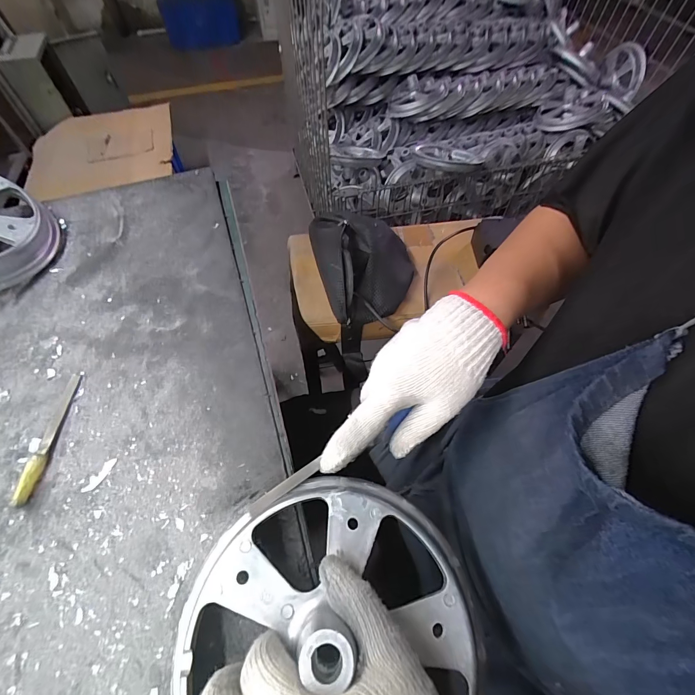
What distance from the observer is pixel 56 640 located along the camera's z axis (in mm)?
251

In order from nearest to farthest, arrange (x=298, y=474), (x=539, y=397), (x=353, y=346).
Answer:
1. (x=539, y=397)
2. (x=298, y=474)
3. (x=353, y=346)

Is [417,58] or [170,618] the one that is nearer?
[170,618]

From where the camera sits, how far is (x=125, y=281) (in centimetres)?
42.9

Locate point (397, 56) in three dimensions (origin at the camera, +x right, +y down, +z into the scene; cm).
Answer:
(17.3, -100.9, 120.0)

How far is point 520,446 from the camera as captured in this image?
278mm

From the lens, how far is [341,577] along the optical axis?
225 mm

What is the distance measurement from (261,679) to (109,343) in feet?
1.125

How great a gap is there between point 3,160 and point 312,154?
3.713 feet

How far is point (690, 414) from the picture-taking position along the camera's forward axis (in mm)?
188

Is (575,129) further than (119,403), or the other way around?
(575,129)

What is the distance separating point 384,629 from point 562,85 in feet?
5.421

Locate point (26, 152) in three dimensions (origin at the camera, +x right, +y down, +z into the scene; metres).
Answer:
(-1.160, -0.706, 1.253)

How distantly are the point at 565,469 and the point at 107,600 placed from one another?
0.352m

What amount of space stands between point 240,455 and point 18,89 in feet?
5.850

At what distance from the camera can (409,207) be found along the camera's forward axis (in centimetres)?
107.3

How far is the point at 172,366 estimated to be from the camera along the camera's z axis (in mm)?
367

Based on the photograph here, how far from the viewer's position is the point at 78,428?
33.3 centimetres

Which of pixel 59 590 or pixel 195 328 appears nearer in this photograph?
pixel 59 590

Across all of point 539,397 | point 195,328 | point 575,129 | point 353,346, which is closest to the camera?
point 539,397

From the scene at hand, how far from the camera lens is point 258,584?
24.5 centimetres

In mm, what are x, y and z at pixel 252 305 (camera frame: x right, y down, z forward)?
(-113, -50, 411)

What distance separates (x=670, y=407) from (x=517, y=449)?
107mm
